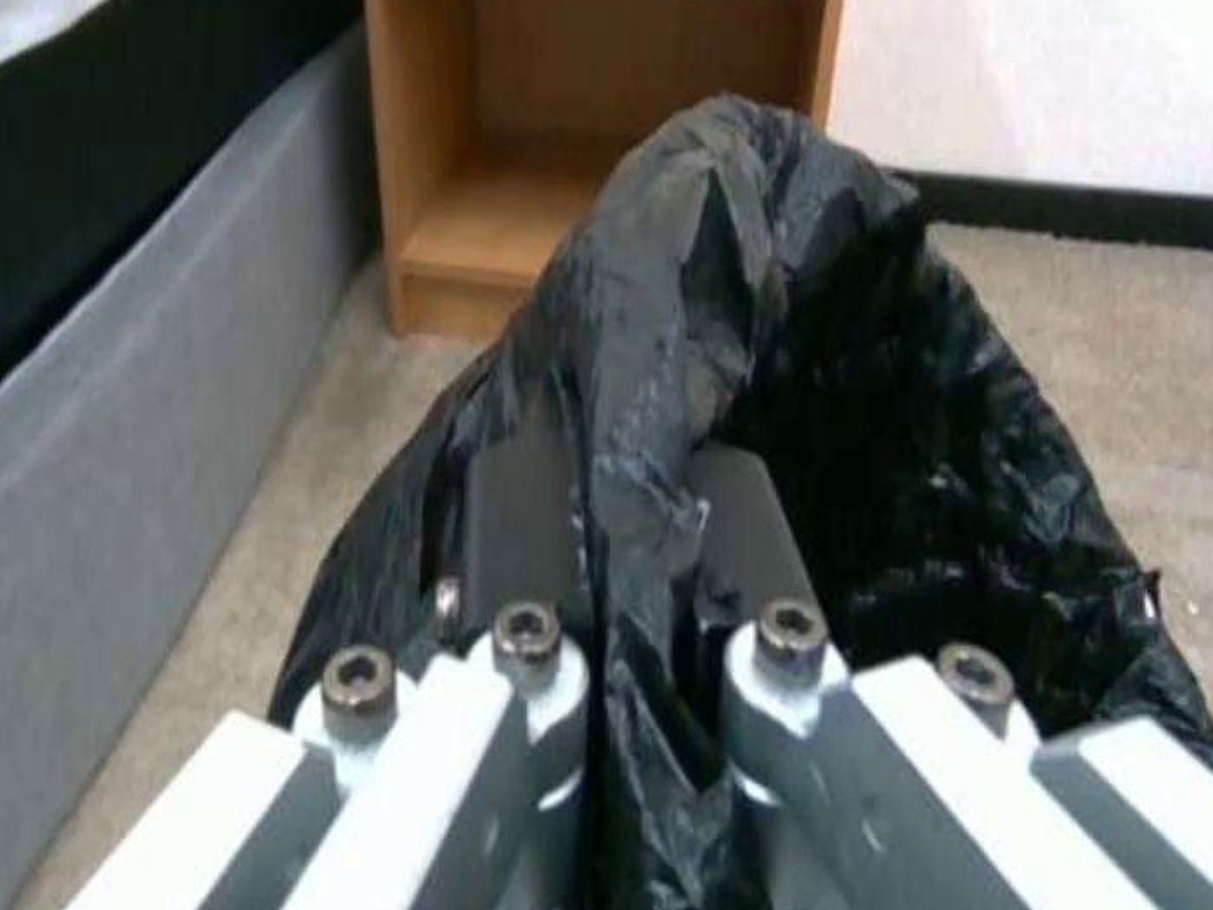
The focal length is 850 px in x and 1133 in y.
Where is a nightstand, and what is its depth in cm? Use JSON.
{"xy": [541, 32], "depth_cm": 104.1}
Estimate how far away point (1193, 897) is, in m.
0.064
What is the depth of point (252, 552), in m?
0.673
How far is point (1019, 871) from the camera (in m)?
0.061
